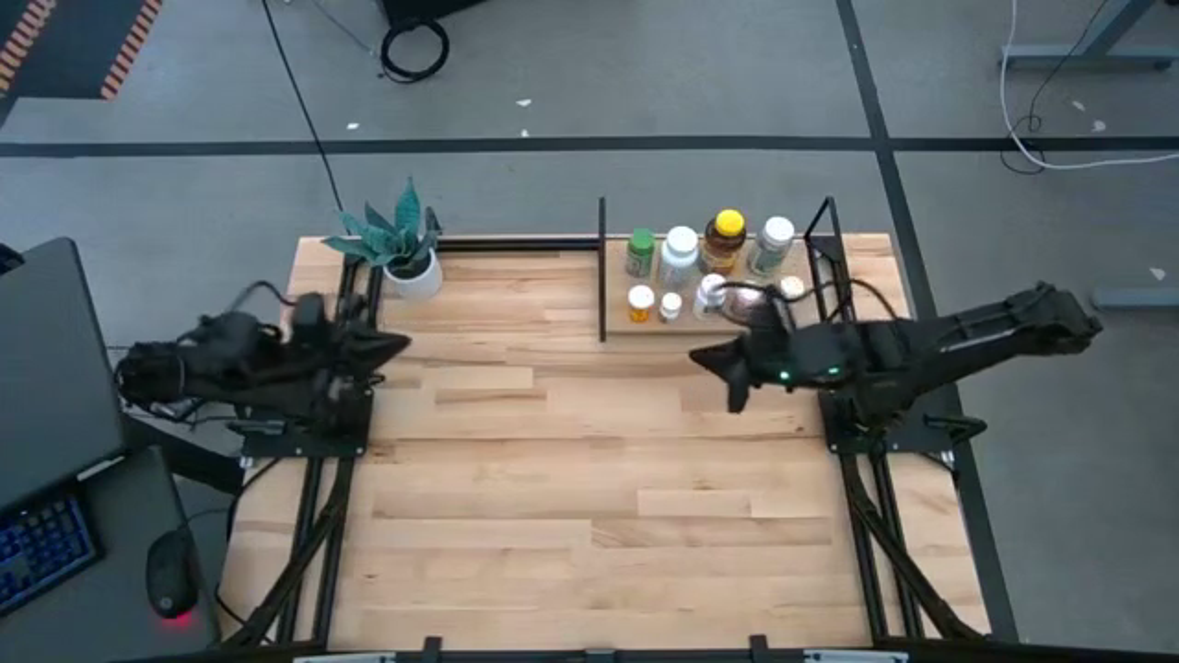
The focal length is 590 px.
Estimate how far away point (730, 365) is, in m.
0.739
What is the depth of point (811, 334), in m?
0.677
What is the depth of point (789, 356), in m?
0.744
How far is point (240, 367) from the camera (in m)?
0.695
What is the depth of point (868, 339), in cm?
71.9
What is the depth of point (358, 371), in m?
0.733
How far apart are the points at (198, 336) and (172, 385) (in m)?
0.288
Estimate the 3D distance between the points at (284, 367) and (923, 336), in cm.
78.9
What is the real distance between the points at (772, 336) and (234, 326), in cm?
63.6
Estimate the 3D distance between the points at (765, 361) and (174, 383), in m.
0.874
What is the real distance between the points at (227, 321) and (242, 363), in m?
0.052
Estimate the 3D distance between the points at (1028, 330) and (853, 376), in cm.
20.8
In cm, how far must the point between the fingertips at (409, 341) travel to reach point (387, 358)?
3.5
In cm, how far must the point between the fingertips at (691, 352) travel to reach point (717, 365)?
4.5
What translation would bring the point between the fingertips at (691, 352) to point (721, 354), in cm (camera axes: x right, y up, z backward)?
3.3, -0.1, 4.2
